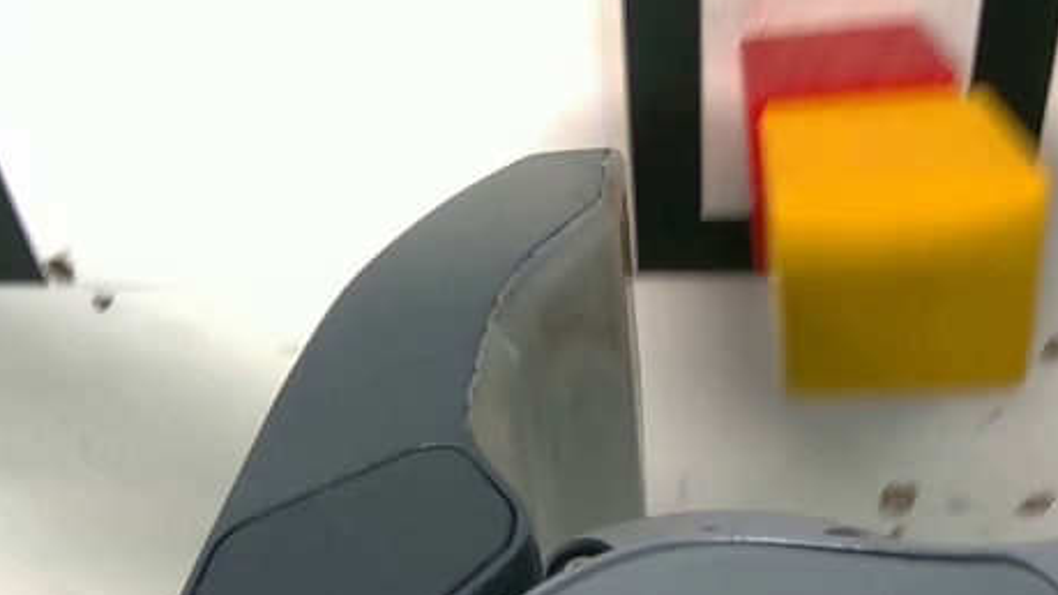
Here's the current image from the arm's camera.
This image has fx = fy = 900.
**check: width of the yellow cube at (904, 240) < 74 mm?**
Yep

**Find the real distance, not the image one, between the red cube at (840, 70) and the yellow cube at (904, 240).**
55 mm

